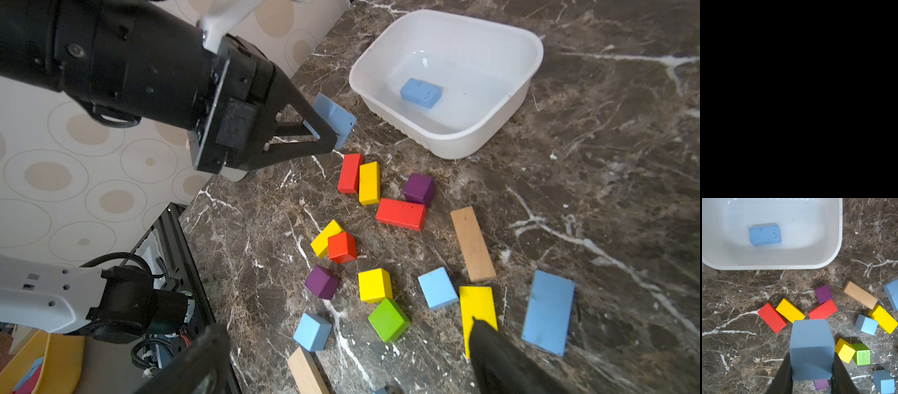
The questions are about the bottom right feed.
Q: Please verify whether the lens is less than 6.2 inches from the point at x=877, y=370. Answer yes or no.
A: no
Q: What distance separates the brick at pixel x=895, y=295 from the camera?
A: 22 centimeters, roughly.
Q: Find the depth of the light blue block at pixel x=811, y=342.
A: I'd estimate 7 centimeters.
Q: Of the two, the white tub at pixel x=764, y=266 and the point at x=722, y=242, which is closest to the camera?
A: The white tub at pixel x=764, y=266 is in front.
